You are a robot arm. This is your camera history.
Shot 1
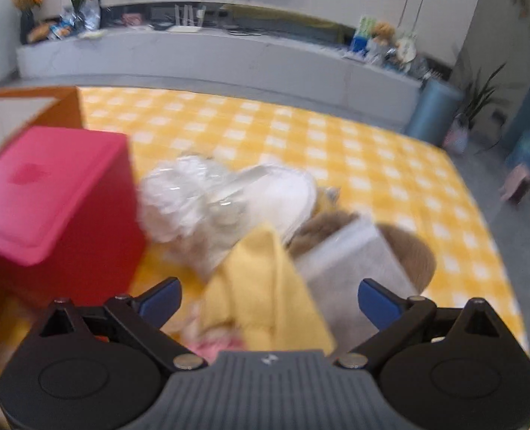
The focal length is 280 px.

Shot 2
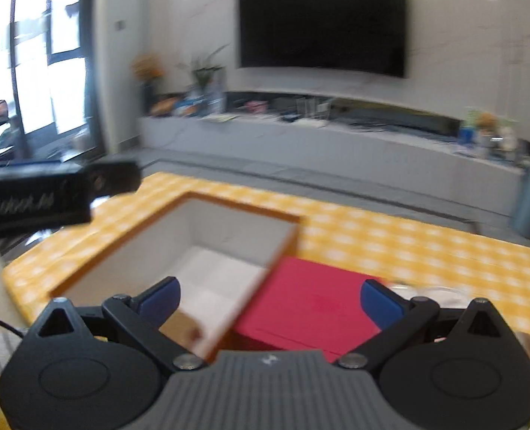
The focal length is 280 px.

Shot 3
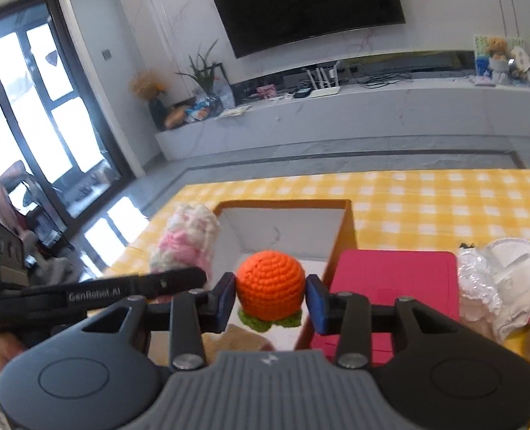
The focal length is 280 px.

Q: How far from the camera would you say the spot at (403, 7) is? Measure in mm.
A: 1181 mm.
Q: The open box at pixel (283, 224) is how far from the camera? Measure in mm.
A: 413 mm.
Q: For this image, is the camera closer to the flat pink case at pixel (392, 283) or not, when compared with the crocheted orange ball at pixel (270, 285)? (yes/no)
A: No.
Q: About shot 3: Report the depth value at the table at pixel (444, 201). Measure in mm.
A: 425 mm.
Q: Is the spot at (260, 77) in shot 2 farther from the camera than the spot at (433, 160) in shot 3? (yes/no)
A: Yes.
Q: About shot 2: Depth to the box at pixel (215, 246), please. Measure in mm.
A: 493 mm.
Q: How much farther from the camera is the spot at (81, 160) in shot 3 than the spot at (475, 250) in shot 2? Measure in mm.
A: 2164 mm.
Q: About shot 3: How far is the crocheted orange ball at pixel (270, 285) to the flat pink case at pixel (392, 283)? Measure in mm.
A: 150 mm.
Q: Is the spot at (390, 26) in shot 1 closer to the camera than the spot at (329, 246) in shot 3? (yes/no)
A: No.
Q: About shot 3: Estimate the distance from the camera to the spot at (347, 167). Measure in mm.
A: 1434 mm.
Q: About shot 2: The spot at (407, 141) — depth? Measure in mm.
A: 1509 mm.
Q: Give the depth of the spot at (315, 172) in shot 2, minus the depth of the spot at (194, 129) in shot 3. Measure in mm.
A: -372 mm.
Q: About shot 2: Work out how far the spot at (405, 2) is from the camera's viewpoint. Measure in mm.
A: 1148 mm.
